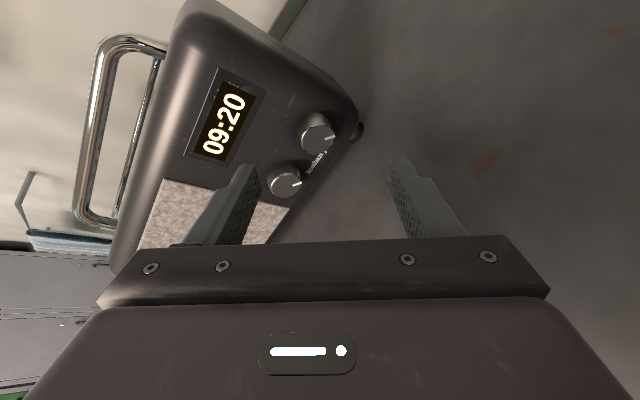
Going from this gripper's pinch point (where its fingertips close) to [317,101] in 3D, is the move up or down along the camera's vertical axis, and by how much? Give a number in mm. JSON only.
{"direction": "up", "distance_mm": 55}

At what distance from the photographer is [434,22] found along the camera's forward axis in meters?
0.20

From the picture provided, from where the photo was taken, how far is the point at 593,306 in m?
0.11

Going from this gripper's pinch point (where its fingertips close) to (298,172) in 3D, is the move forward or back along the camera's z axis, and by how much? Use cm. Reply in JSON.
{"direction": "forward", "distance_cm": 5.2}

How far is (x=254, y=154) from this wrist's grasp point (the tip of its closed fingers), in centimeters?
6.7

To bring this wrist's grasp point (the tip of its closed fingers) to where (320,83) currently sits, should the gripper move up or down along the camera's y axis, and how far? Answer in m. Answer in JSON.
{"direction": "up", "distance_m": 0.069}

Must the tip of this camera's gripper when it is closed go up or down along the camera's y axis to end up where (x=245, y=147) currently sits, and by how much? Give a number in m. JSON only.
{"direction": "up", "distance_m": 0.022}

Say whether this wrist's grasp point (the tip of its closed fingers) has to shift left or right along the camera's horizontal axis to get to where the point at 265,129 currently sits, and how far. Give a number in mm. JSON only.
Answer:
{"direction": "left", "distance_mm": 41}

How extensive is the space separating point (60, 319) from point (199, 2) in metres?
1.89

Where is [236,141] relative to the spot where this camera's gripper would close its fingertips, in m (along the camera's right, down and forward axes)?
(-0.061, -0.026, 0.025)

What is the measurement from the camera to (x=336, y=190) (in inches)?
9.86

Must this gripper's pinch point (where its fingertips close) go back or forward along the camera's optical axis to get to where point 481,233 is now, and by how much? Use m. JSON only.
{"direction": "back", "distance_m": 0.019}

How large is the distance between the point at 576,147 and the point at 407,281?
12.0cm

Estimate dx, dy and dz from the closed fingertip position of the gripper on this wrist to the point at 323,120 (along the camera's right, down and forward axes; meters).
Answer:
(0.001, -0.040, 0.023)

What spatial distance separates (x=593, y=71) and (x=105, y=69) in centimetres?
26.8

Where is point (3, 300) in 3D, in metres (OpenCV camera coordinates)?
(-1.521, 0.483, 1.267)

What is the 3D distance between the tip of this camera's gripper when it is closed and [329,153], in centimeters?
6.6

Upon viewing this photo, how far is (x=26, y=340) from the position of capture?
1.27 metres

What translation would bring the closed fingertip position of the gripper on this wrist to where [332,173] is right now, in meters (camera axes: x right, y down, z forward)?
(0.011, -0.010, 0.098)

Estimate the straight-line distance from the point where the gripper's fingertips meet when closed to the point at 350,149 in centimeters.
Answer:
9.4
